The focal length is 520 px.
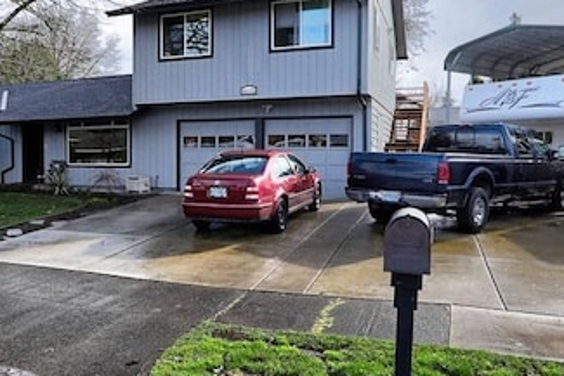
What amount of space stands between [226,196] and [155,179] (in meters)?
7.69

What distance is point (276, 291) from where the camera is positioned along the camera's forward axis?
6268mm

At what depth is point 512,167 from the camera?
11.0m

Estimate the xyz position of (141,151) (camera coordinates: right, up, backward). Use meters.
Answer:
(-4.61, 1.19, -16.55)

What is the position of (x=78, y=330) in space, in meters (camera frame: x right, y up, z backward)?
(-1.99, -1.39, -4.91)

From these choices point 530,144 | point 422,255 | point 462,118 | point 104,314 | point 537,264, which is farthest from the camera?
point 462,118

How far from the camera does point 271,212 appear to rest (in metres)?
9.56

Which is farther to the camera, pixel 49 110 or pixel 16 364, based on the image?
pixel 49 110

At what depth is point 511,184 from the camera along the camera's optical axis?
11.0 meters

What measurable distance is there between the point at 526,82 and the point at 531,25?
6.48 ft

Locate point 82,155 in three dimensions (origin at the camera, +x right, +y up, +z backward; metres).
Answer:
(-6.93, 1.14, -17.35)

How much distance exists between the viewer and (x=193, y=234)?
982 centimetres

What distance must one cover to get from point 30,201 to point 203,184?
292 inches

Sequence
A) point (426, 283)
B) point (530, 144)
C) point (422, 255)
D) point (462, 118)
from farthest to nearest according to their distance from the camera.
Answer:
point (462, 118)
point (530, 144)
point (426, 283)
point (422, 255)

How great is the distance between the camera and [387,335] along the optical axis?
15.9 feet

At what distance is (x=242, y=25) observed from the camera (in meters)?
14.7

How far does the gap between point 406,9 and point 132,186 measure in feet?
63.0

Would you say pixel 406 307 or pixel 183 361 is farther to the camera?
pixel 183 361

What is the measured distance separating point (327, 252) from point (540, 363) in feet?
14.4

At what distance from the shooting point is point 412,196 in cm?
934

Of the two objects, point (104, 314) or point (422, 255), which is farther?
point (104, 314)

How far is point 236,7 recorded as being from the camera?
48.3ft

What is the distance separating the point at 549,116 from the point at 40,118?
1652 cm
